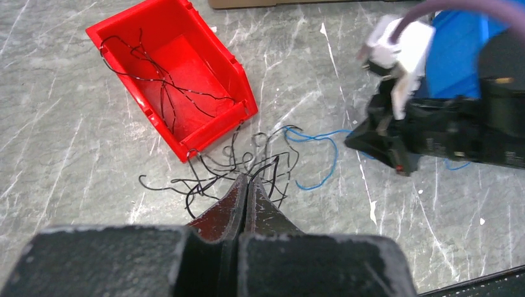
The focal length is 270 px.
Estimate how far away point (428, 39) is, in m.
0.210
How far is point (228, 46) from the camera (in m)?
0.405
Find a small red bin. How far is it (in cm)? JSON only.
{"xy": [163, 24], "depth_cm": 35.1}
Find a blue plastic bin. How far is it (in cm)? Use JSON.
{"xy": [465, 29], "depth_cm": 37.1}
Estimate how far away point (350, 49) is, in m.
0.437
